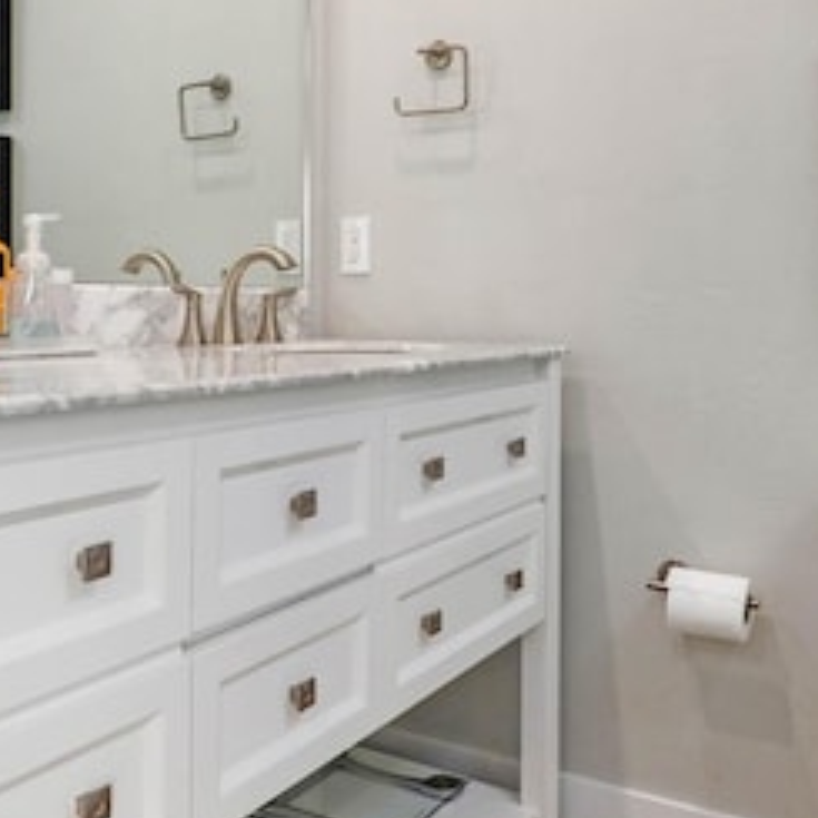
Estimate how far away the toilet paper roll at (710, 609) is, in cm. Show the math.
Opposite edges: (663, 605), (755, 605)
Actual size ≈ 14.6 cm
Size in the image = 755 − 663 = 92 px
Focal length ≈ 1080 px
Distance from the camera = focal length × actual size ÷ size in the image = 1080 × 14.6 ÷ 92 = 171.4 cm
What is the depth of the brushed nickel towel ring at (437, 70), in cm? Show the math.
Opposite edges: (391, 99), (473, 99)
Actual size ≈ 15.5 cm
Size in the image = 473 − 391 = 82 px
Distance from the camera = focal length × actual size ÷ size in the image = 1080 × 15.5 ÷ 82 = 204.1 cm
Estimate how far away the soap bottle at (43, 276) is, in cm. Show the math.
Opposite edges: (44, 212), (43, 340)
Actual size ≈ 21.5 cm
Size in the image = √((44 − 43)² + (340 − 212)²) = 128 px
Distance from the camera = focal length × actual size ÷ size in the image = 1080 × 21.5 ÷ 128 = 181.4 cm
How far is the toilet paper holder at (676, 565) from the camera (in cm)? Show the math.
Opposite edges: (651, 578), (761, 605)
Actual size ≈ 19.0 cm
Size in the image = √((761 − 651)² + (605 − 578)²) = 113 px
Distance from the camera = focal length × actual size ÷ size in the image = 1080 × 19.0 ÷ 113 = 181.6 cm
